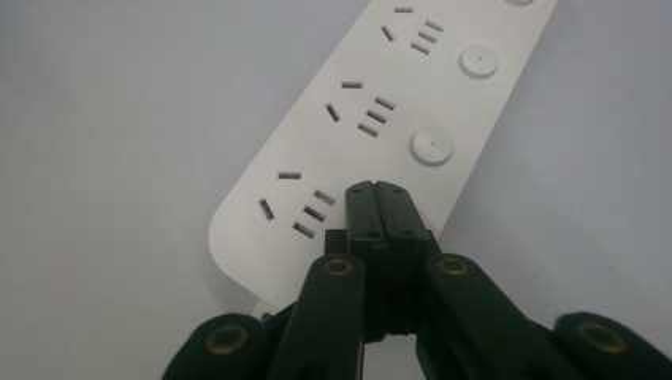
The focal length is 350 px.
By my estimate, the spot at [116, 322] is 129 millimetres from the camera.
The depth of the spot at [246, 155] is 152 millimetres.
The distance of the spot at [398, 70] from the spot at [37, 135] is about 160 millimetres.
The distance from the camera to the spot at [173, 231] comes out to 141 millimetres.
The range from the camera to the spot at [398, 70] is 131 millimetres.
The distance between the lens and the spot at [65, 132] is 154 millimetres.
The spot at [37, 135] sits 153 millimetres from the camera.
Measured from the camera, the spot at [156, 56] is 167 millimetres away.
